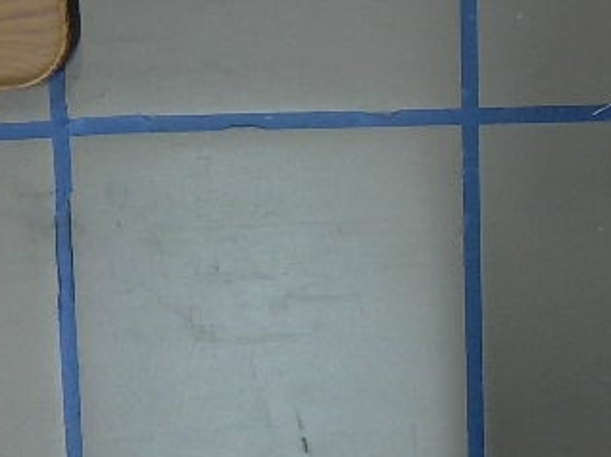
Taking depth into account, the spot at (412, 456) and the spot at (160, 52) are 282mm apart.
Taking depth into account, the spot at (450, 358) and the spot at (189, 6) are 258mm apart.
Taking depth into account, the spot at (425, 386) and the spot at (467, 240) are 91mm apart.
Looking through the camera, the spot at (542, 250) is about 514mm away.
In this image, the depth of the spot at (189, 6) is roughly 523mm.
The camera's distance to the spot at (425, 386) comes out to 531mm.
